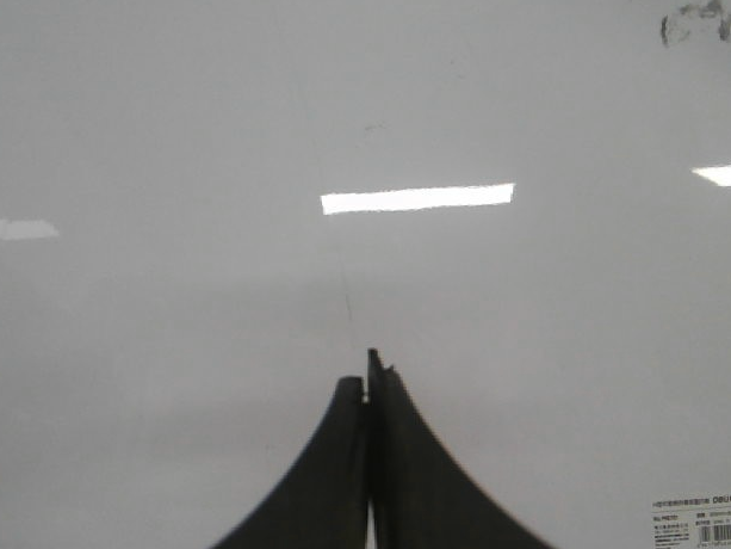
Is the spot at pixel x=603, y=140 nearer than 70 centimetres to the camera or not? yes
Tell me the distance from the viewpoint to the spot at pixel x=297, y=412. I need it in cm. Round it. around 32 centimetres
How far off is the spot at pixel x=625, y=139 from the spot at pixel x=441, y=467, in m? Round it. around 0.28 metres
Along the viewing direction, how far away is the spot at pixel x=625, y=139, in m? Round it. around 0.31 metres
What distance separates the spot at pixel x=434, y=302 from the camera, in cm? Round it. around 32 centimetres
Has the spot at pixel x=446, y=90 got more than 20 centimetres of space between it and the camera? yes
